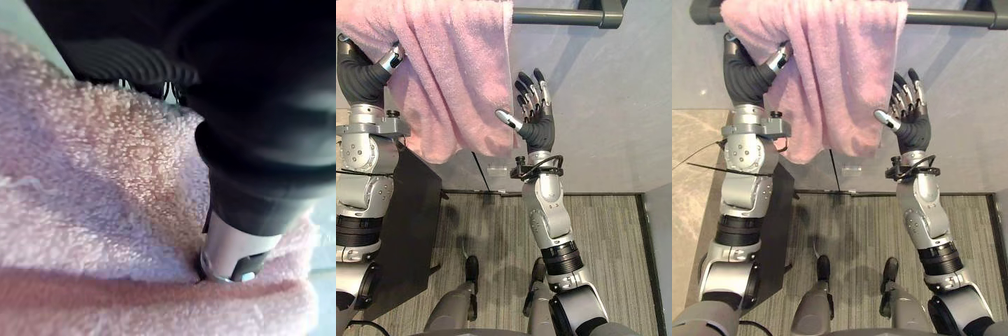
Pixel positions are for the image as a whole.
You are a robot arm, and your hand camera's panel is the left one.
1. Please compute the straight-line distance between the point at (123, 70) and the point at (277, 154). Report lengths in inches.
2.7
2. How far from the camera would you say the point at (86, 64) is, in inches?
3.8
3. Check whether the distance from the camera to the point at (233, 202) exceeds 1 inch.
Yes.
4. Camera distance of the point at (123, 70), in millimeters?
88
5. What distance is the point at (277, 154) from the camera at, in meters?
0.054
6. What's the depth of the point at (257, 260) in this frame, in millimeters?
86
